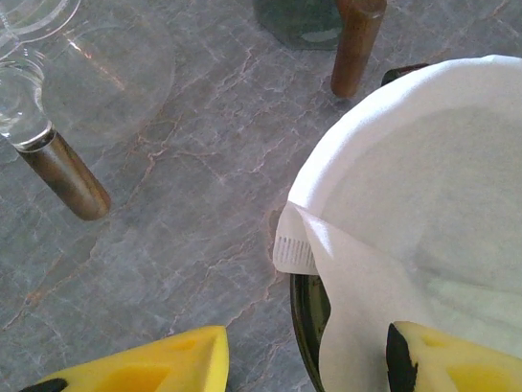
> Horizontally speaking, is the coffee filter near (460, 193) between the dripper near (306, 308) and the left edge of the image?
no
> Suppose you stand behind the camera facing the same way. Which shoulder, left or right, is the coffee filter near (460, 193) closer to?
right
